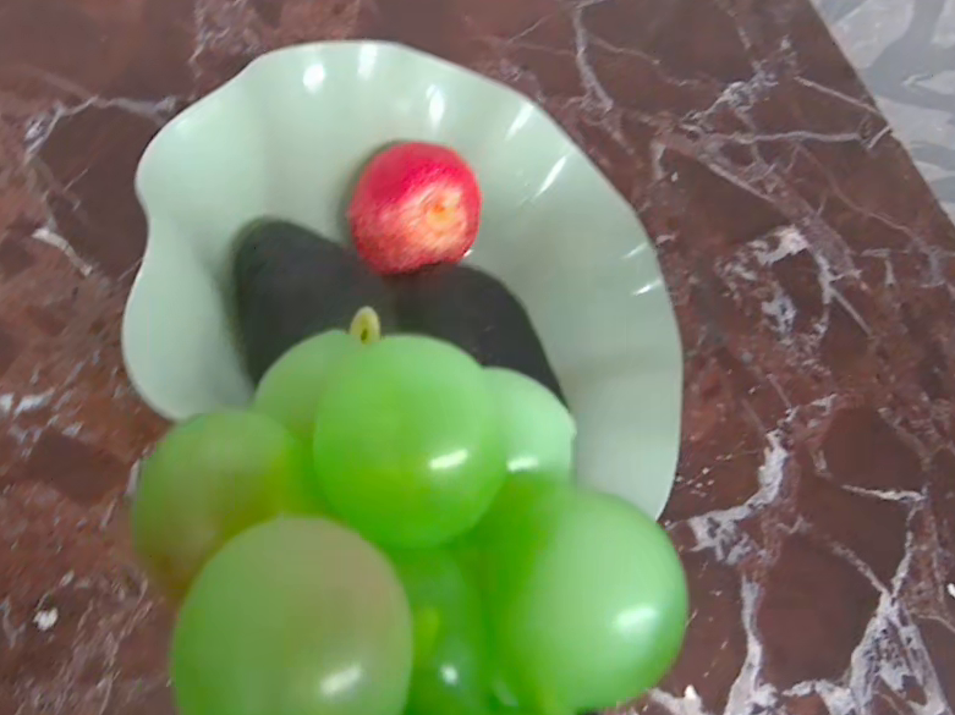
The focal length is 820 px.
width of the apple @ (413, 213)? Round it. 6 cm
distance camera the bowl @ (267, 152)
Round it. 34 cm
